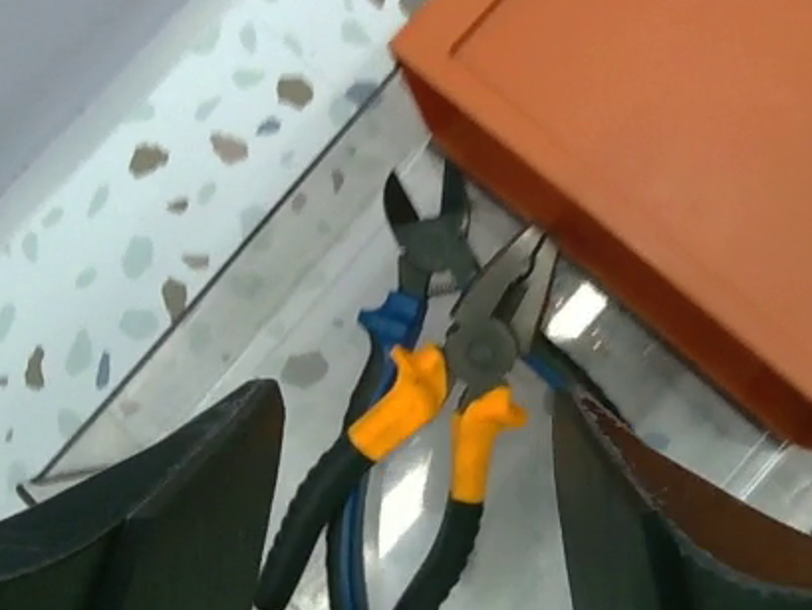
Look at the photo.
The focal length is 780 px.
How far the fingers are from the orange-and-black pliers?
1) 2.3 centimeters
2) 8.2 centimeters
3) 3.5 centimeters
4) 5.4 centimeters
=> 2)
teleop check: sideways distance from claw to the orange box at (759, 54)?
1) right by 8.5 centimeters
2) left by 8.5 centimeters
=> 1)
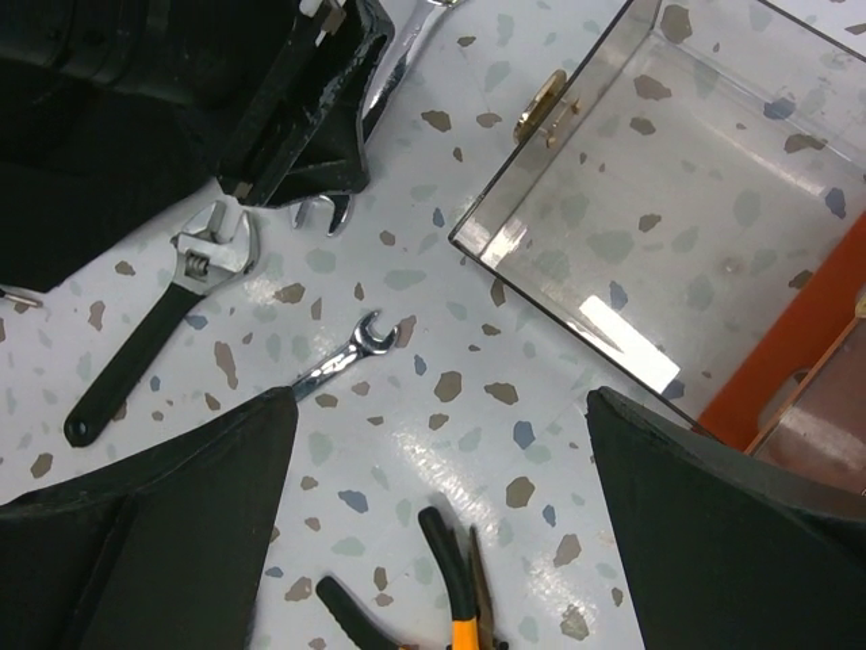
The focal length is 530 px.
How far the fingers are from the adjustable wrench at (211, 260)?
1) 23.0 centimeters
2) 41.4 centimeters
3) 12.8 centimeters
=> 1)
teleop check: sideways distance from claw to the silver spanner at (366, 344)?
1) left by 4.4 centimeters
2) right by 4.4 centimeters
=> 1)
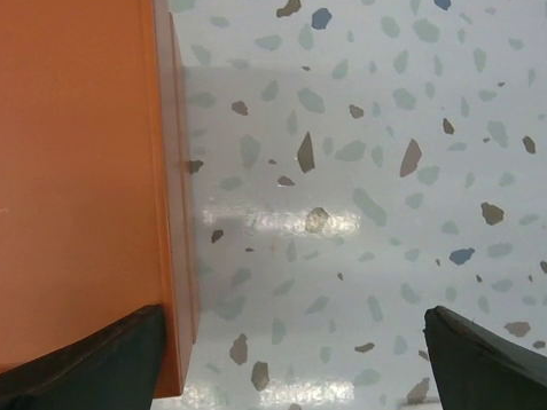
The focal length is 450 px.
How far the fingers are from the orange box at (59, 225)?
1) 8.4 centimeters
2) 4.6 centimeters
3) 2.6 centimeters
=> 1)
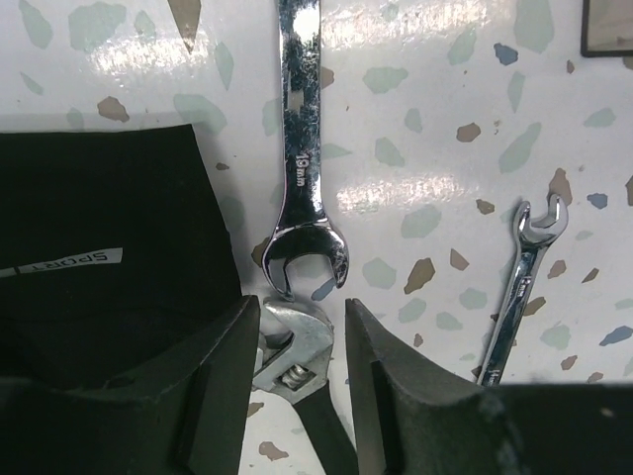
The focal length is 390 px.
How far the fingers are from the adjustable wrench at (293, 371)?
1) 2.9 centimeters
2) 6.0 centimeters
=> 2)
